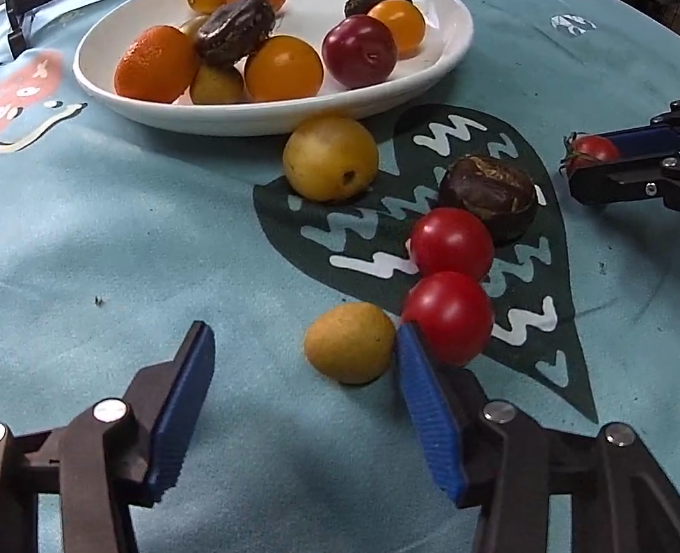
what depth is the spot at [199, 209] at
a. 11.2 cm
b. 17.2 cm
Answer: b. 17.2 cm
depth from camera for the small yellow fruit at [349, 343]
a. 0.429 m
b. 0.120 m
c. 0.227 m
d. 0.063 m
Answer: b. 0.120 m
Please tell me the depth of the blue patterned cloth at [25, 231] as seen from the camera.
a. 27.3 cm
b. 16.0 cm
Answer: b. 16.0 cm
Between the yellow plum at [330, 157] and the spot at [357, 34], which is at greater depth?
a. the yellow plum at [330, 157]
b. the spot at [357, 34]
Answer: b. the spot at [357, 34]
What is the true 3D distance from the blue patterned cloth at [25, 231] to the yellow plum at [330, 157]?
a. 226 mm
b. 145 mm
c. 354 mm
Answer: b. 145 mm
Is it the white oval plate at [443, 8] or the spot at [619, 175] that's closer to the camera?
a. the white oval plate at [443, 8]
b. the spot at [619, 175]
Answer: b. the spot at [619, 175]
